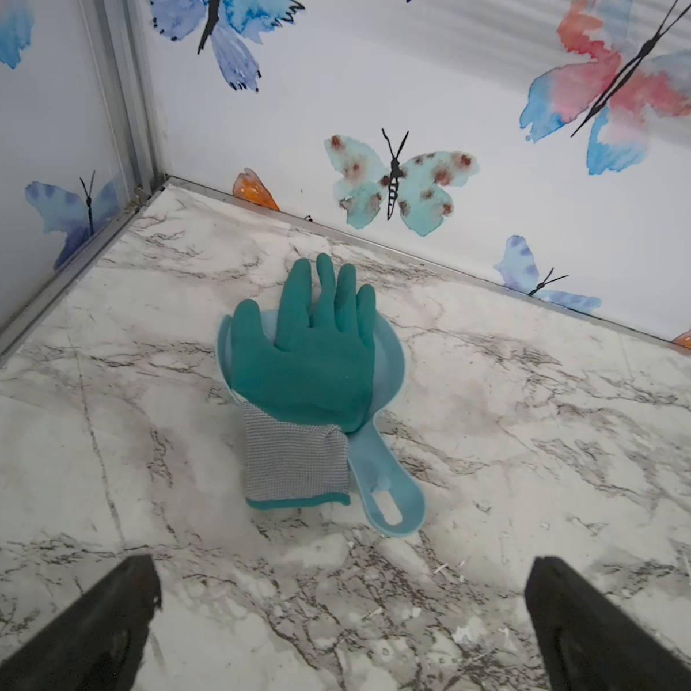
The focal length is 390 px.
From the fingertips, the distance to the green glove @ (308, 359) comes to 208mm.
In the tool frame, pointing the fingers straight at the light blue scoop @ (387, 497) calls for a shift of 32mm to the right and 104mm down.
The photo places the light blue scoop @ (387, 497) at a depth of 251mm.
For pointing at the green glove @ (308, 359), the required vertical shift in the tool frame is down.
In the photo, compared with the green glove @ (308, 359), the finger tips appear lower.
